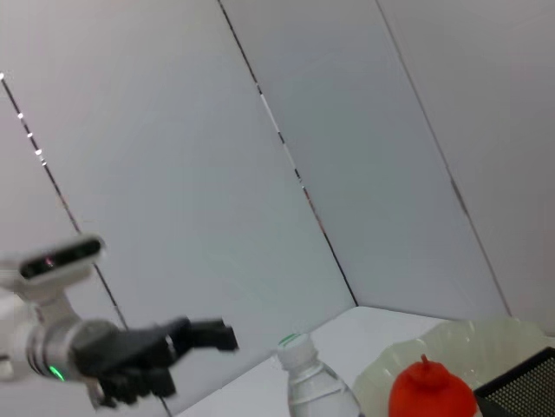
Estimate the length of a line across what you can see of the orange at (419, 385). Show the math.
Physical span ~ 7.3 cm
Edge pixels: (392, 385), (467, 385)
Span in the image = 467 - 392 = 75 px
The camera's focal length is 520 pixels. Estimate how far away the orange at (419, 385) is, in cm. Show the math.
Distance = focal length * physical span / span in the image = 520 * 7.3 / 75 = 50.6 cm
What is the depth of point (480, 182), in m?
0.618
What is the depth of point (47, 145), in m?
0.858
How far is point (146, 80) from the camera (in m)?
0.922
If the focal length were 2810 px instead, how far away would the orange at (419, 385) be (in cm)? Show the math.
Distance = focal length * physical span / span in the image = 2810 * 7.3 / 75 = 273.5 cm
